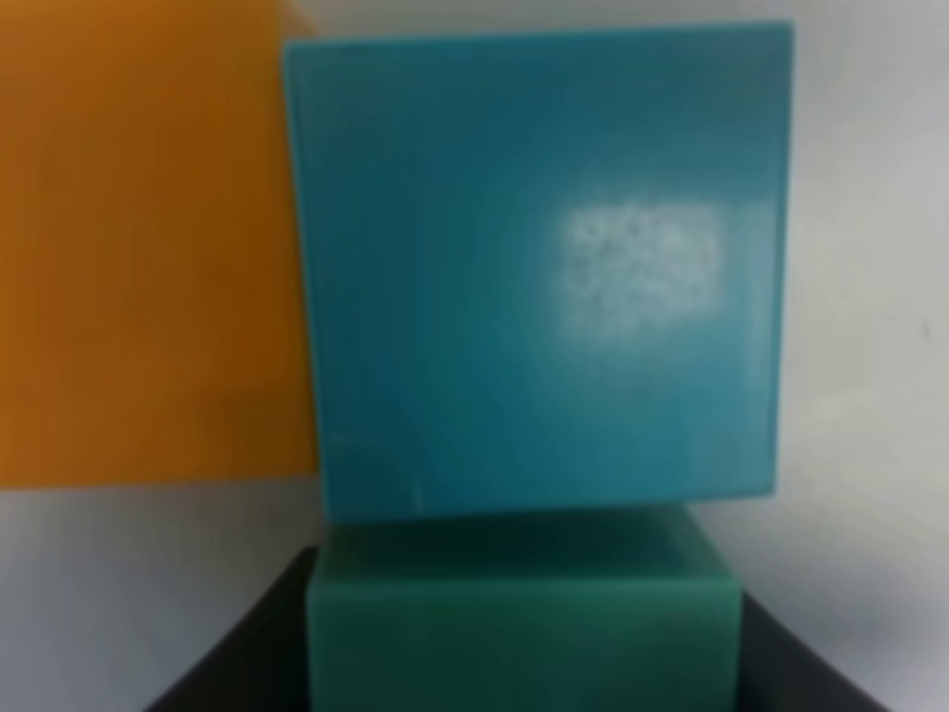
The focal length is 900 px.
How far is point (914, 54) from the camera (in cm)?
12.7
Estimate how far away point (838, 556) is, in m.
0.146
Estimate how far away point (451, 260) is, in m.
0.078
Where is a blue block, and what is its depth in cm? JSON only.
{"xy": [541, 218], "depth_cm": 7.7}
